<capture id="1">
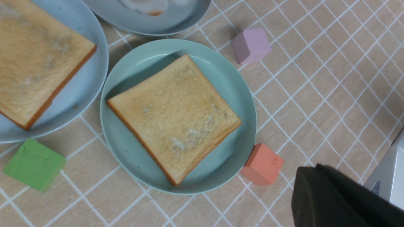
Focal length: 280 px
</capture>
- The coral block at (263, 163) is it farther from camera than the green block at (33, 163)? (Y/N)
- Y
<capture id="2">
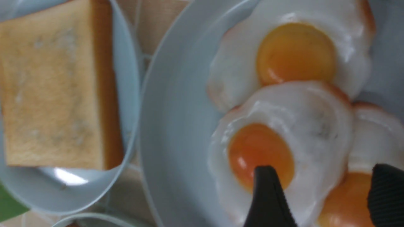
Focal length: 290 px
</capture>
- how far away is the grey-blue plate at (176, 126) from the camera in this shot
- 17.8 cm from the camera.
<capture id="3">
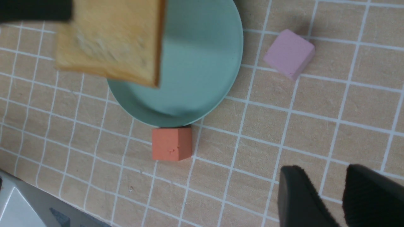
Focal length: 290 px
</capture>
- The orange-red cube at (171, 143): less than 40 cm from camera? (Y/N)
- Y
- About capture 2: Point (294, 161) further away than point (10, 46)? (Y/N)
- N
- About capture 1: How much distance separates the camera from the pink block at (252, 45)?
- Around 38.4 cm.
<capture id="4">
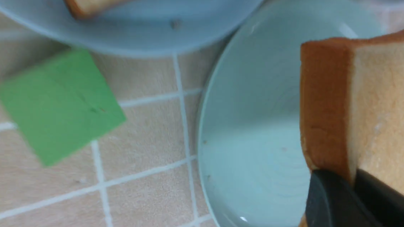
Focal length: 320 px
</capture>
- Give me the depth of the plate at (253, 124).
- 21.8 cm.
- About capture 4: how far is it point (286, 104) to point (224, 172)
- It's about 7.1 cm.
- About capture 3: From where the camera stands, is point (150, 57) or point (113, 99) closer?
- Point (150, 57).
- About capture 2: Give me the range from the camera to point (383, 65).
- About 13.3 cm.
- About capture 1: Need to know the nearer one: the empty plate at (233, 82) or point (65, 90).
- That would be point (65, 90).
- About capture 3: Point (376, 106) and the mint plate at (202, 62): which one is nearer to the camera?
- Point (376, 106), it seems.
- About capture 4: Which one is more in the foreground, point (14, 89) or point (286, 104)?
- Point (14, 89) is nearer the lens.
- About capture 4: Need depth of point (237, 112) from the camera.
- The camera is 21.0 cm from point (237, 112).
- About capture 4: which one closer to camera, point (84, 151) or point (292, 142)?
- Point (84, 151), by the look of it.
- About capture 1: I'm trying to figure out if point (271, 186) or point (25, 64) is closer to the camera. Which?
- Point (25, 64) is in front.
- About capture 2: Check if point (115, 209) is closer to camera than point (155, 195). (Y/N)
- N
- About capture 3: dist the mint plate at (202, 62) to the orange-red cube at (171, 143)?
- 10.3 cm
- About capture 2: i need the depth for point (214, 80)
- I'd say 16.5 cm.
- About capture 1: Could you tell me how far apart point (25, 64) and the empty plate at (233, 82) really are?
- I get 23.9 cm.
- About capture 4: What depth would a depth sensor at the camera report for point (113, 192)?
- Maybe 17.5 cm.
